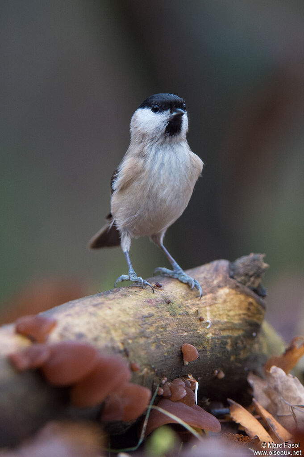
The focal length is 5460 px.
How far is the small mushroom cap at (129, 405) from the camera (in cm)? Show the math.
Edges: (105, 402), (149, 402)
Real size ≈ 2.0 cm
Apparent size = 149 − 105 = 44 px
Depth = focal length × real size / apparent size = 5460 × 2.0 / 44 = 248.2 cm
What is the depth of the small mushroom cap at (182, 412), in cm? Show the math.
Edges: (146, 426), (220, 424)
Real size ≈ 3.3 cm
Apparent size = √((220 − 146)² + (426 − 424)²) = 74 px
Depth = focal length × real size / apparent size = 5460 × 3.3 / 74 = 243.5 cm
